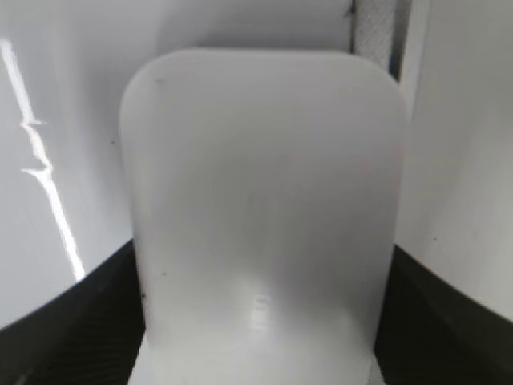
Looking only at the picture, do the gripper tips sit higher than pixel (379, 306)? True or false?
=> true
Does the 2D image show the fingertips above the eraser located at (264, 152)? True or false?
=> false
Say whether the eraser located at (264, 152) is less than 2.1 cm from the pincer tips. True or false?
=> false
